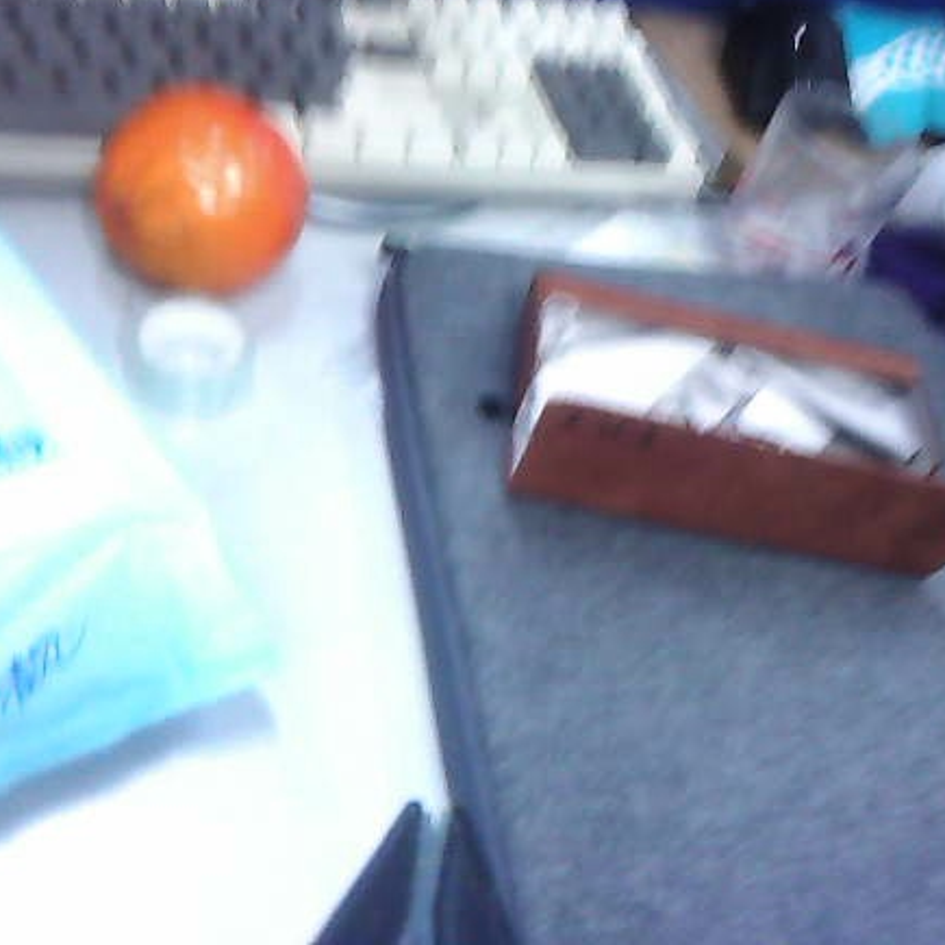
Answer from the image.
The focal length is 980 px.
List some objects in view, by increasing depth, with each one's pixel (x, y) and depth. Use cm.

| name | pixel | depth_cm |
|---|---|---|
| orange fruit | [196, 190] | 34.1 |
| clear plastic bag | [813, 196] | 48.1 |

